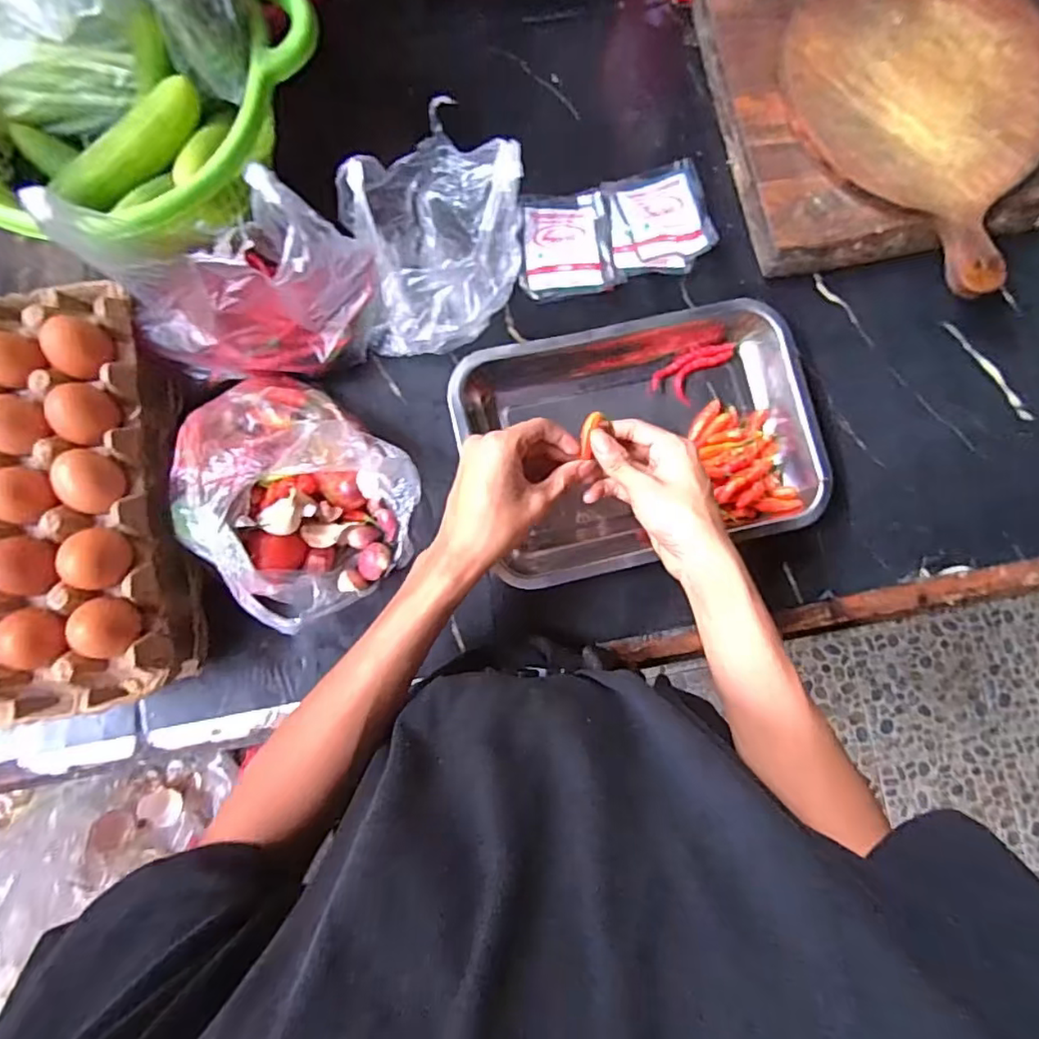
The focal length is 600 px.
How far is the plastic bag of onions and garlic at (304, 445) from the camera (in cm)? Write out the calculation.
Endpoints: (197, 407), (371, 593)
Actual size ≈ 19.6 cm
Size in the image = √((371 − 197)² + (593 − 407)²) = 255 px
Distance from the camera = focal length × actual size / size in the image = 600 × 19.6 / 255 = 46.1 cm
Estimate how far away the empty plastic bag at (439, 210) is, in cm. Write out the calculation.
Endpoints: (433, 98), (431, 354)
Actual size ≈ 20.1 cm
Size in the image = √((433 − 431)² + (354 − 98)²) = 256 px
Distance from the camera = focal length × actual size / size in the image = 600 × 20.1 / 256 = 47.1 cm
